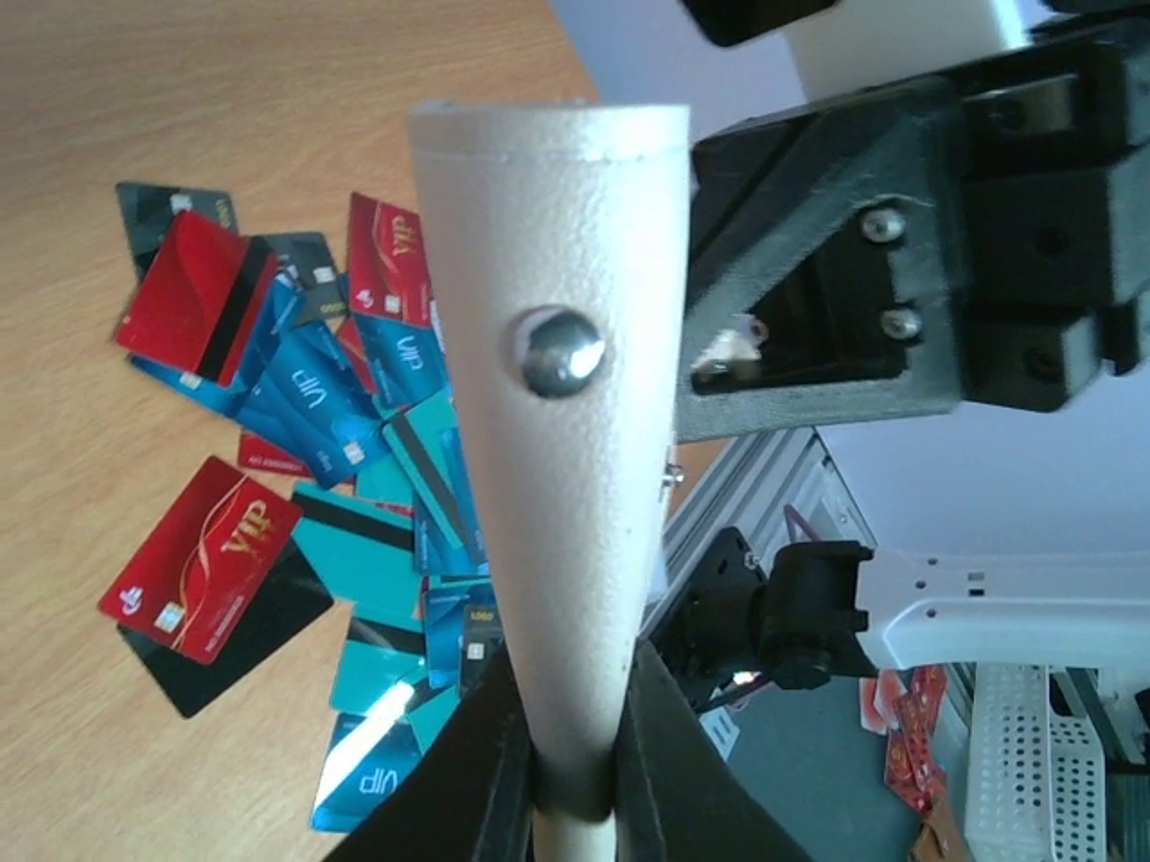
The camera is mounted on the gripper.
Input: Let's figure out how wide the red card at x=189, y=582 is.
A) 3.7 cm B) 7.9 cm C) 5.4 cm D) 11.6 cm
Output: C)
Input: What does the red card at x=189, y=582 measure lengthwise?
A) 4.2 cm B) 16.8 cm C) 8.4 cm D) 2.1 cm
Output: C)
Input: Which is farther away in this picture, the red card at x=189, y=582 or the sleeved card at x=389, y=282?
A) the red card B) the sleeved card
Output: B)
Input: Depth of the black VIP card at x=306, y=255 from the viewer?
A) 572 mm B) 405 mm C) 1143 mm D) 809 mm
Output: B)
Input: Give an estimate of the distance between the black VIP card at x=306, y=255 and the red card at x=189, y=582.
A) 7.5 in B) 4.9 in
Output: A)
